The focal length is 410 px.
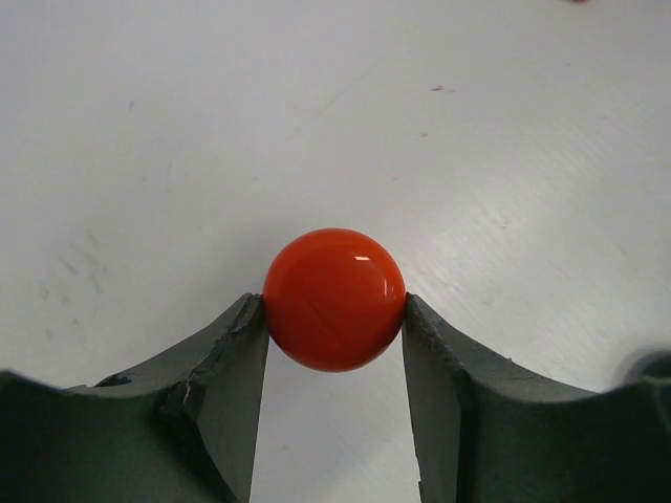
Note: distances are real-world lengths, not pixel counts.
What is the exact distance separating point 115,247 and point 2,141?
0.09m

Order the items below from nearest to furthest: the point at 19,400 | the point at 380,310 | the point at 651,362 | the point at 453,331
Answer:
the point at 19,400 → the point at 453,331 → the point at 380,310 → the point at 651,362

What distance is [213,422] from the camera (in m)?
0.09

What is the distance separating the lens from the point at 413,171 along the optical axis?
226 mm

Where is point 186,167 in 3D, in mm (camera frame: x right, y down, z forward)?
(-84, -50, 231)

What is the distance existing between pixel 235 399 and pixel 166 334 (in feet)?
0.45

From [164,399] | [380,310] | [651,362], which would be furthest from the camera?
[651,362]

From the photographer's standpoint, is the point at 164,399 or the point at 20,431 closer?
the point at 20,431

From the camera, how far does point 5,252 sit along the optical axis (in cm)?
23.0

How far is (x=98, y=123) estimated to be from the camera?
234 mm

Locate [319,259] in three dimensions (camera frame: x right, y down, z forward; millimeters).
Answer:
(-5, 1, 129)

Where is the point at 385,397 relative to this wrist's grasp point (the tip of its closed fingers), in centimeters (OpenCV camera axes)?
(2.6, 5.7, 6.8)

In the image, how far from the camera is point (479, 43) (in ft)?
0.76

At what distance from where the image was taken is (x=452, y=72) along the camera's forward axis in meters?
0.23

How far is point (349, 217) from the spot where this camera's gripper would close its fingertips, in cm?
8.6

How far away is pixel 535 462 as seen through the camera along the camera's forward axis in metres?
0.05

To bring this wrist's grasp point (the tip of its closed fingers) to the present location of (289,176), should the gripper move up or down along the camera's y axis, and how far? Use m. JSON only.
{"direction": "up", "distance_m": 0.062}

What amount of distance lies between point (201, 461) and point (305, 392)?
0.14 metres

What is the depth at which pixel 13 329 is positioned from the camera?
226 millimetres

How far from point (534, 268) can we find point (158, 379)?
7.96 inches

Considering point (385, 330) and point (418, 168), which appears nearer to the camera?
point (385, 330)

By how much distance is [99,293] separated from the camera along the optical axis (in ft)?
0.74

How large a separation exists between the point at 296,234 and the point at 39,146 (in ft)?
0.52

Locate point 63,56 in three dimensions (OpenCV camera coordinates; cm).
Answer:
(-16.0, -11.7, 23.8)

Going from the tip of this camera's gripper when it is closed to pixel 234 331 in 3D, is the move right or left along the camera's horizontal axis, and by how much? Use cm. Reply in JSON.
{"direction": "left", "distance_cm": 2.6}

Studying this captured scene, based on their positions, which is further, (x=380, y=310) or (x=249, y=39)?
(x=249, y=39)

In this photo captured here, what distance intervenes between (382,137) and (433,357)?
157mm
